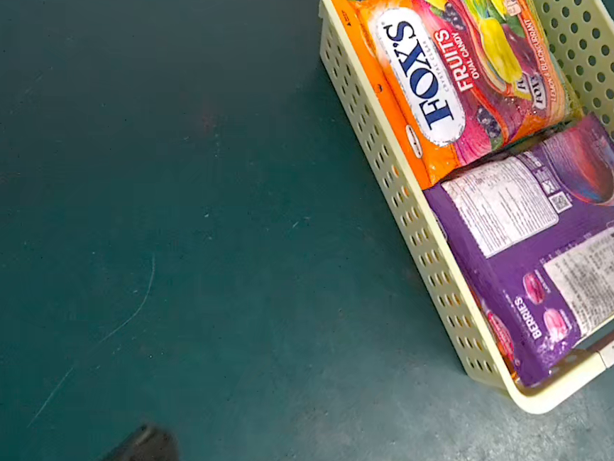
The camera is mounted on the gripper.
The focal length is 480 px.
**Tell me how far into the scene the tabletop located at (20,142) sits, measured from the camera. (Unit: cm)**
34.9 centimetres.

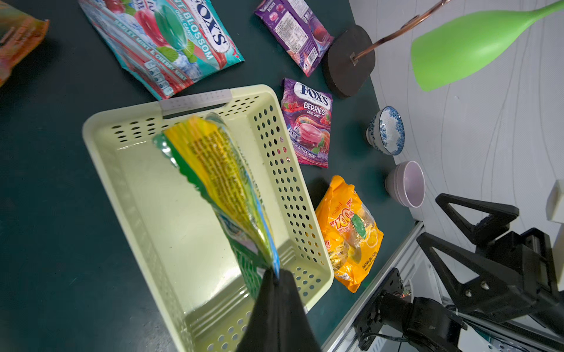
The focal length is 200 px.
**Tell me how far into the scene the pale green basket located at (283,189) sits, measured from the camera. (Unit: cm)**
32.0 centimetres.

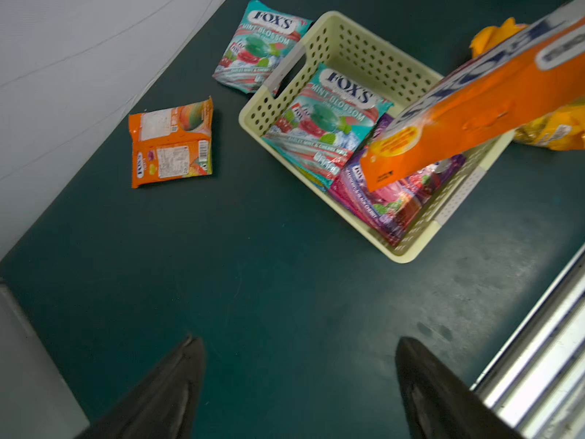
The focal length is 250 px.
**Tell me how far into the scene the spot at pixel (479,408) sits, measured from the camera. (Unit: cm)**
6.3 centimetres.

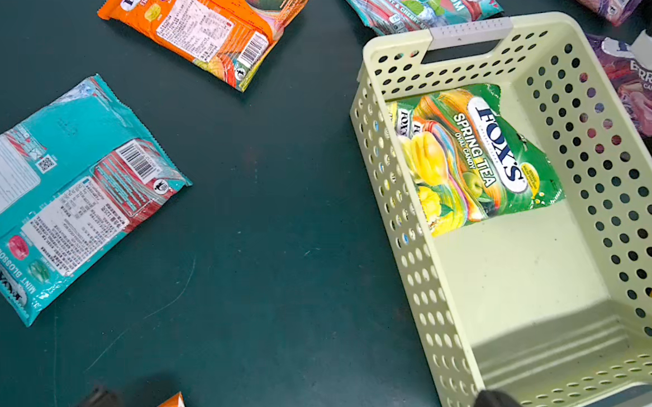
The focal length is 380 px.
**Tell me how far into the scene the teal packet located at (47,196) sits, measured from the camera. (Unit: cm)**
27.0 centimetres.

